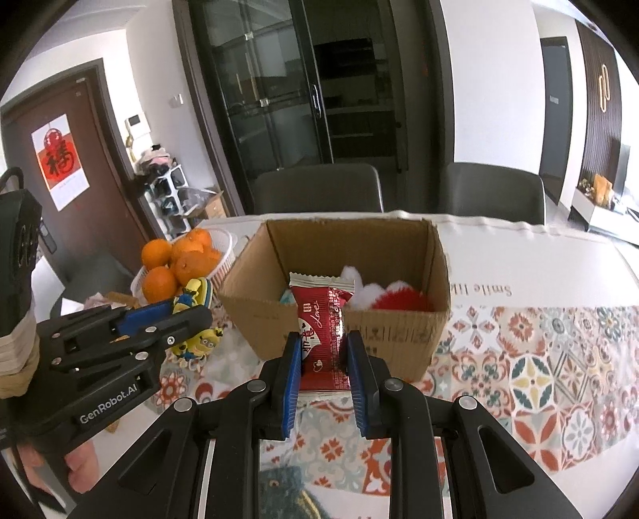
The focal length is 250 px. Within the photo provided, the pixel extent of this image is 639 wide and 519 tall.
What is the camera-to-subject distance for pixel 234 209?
5.737ft

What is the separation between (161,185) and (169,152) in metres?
0.294

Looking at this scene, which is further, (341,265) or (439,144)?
(439,144)

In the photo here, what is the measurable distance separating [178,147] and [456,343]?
2.009 meters

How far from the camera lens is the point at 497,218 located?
56.2cm

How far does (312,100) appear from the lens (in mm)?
1169

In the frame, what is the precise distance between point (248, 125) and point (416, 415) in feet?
5.758

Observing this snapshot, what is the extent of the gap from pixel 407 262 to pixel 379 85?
10.408 ft

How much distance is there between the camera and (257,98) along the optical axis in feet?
4.014

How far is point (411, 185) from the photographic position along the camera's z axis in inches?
60.84

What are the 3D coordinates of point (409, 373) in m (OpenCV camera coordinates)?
(0.103, 0.118, 0.266)

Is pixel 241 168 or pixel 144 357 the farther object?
pixel 241 168

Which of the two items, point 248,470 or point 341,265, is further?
point 341,265

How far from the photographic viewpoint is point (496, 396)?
23.7 cm

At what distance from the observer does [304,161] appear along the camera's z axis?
1482 mm

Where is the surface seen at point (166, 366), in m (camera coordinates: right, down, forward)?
(-0.283, 0.164, 0.357)

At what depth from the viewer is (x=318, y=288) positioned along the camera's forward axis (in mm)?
118
